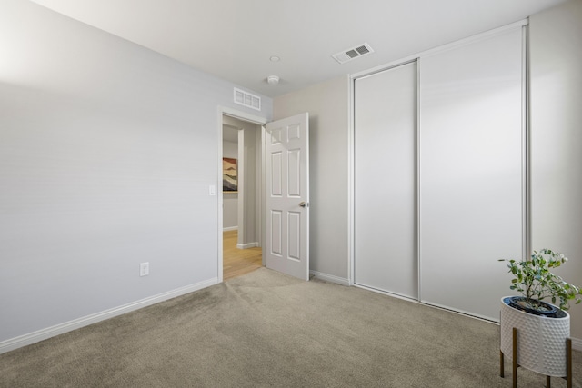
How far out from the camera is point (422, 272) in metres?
2.61

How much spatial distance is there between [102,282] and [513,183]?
11.6 ft

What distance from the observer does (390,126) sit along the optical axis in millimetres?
2854

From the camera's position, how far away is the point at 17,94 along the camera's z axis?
6.17 ft

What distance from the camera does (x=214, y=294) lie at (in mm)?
2824

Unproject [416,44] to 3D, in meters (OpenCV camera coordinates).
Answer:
(1.17, -1.40, 2.47)

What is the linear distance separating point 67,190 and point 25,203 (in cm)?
26

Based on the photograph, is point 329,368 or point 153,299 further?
point 153,299

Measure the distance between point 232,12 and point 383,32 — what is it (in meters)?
1.27

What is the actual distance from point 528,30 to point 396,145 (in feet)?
4.29

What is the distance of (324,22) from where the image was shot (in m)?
2.14

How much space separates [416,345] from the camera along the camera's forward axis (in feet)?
6.27

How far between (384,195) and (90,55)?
120 inches

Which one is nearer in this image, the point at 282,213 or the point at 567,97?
the point at 567,97

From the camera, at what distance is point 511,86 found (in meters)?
2.16

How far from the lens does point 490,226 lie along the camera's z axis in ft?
7.39

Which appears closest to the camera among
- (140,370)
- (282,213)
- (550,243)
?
(140,370)

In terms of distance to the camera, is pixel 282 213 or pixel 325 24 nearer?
pixel 325 24

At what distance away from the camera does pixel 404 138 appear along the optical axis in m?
2.75

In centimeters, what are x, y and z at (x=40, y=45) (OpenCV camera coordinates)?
(-188, -111, 198)

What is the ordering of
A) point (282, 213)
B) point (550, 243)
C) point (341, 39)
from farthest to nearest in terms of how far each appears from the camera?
point (282, 213) > point (341, 39) > point (550, 243)

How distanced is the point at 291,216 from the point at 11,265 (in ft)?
8.34

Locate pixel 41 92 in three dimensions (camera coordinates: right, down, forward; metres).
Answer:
(-1.88, -0.77, 1.98)
